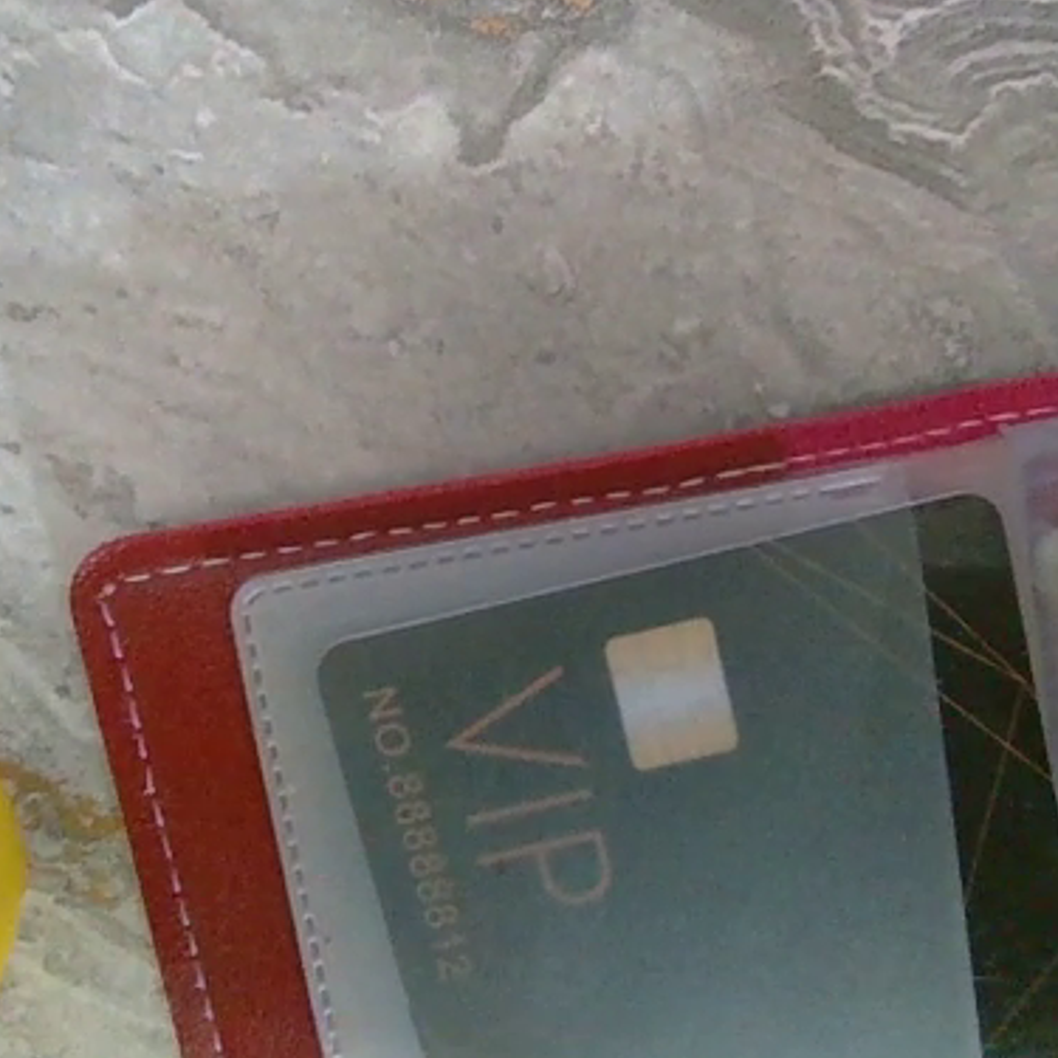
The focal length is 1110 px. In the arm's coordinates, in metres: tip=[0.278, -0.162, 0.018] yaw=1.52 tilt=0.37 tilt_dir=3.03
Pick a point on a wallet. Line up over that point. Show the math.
Wallet: at (692, 768)
Going straight down, the gripper lands at: (562, 841)
Offset right in the image ≈ 0.010 m
Offset up in the image ≈ 0.007 m
Image right, in the arm's axes = (cos(yaw), sin(yaw)) = (cos(1.52), sin(1.52)) = (0.051, 0.999)
Image up, in the arm's axes = (-sin(yaw), cos(yaw)) = (-0.999, 0.051)
Move = offset right × image right + offset up × image up = 0.010 × (0.051, 0.999) + 0.007 × (-0.999, 0.051) = (-0.006, 0.010) m
Goal = tip + move = (0.278, -0.162) + (-0.006, 0.010) = (0.272, -0.152) m
Distance to move = √((-0.006)² + 0.010²) = 0.012 m
Lined up to begin with (within 0.02 m)? 0.012 < 0.02, so yes
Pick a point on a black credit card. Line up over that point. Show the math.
Black credit card: at (681, 861)
Going straight down, the gripper lands at: (562, 841)
Offset right in the image ≈ 0.009 m
Offset up in the image ≈ -0.001 m
Image right, in the arm's axes = (cos(yaw), sin(yaw)) = (cos(1.52), sin(1.52)) = (0.051, 0.999)
Image up, in the arm's axes = (-sin(yaw), cos(yaw)) = (-0.999, 0.051)
Move = offset right × image right + offset up × image up = 0.009 × (0.051, 0.999) + (-0.001) × (-0.999, 0.051) = (0.001, 0.009) m
Goal = tip + move = (0.278, -0.162) + (0.001, 0.009) = (0.279, -0.153) m
Distance to move = √(0.001² + 0.009²) = 0.009 m
Lined up to begin with (within 0.02 m)? 0.009 < 0.02, so yes
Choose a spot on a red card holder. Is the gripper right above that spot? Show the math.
Red card holder: at (153, 593)
Going straight down, the gripper lands at: (562, 841)
Offset right in the image ≈ -0.035 m
Offset up in the image ≈ 0.021 m
Image right, in the arm's axes = (cos(yaw), sin(yaw)) = (cos(1.52), sin(1.52)) = (0.051, 0.999)
Image up, in the arm's axes = (-sin(yaw), cos(yaw)) = (-0.999, 0.051)
Move = offset right × image right + offset up × image up = -0.035 × (0.051, 0.999) + 0.021 × (-0.999, 0.051) = (-0.023, -0.034) m
Goal = tip + move = (0.278, -0.162) + (-0.023, -0.034) = (0.255, -0.196) m
Distance to move = √((-0.023)² + (-0.034)²) = 0.041 m
Lined up (within 0.02 m)? 0.041 ≥ 0.02, so no
